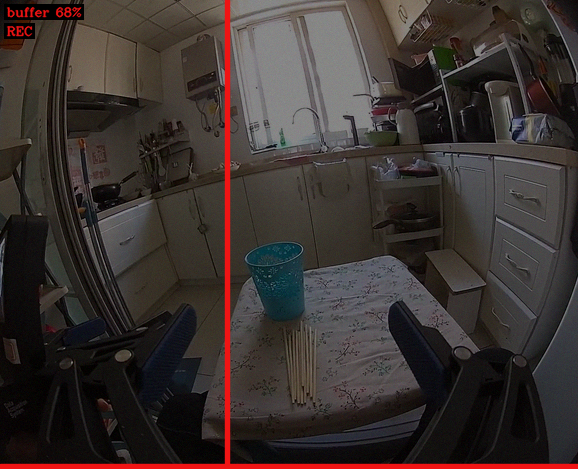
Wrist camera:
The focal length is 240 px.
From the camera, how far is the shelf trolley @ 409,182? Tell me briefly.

I'd estimate 1.023 m.

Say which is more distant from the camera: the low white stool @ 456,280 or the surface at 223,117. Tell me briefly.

The surface at 223,117 is deeper.

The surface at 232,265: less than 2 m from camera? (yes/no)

Yes

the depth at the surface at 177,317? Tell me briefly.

It's 0.094 m away.

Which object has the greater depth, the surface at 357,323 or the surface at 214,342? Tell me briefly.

the surface at 214,342

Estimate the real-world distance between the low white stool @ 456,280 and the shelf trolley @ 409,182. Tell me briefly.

Approximately 0.517 m.

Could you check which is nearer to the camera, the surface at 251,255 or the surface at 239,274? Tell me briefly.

It's the surface at 251,255.

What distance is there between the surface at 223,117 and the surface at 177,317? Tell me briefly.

About 2.072 m apart.

